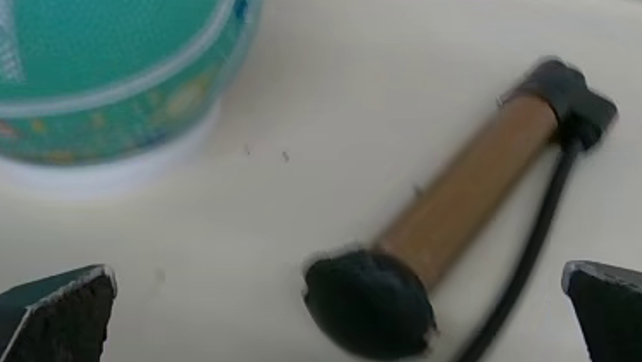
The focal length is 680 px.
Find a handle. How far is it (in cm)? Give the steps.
Pixel: (444, 218)
Opposite edges: (450, 164), (497, 206)
Span in pixels = sqrt((497 - 450)^2 + (206 - 164)^2) = 63 px
Physical span ≈ 2.4 cm
Distance = focal length * physical span / span in pixels = 680 * 2.4 / 63 = 25.9 cm
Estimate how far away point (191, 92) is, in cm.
26.0
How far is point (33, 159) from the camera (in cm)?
26.6
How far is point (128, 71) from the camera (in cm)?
23.6
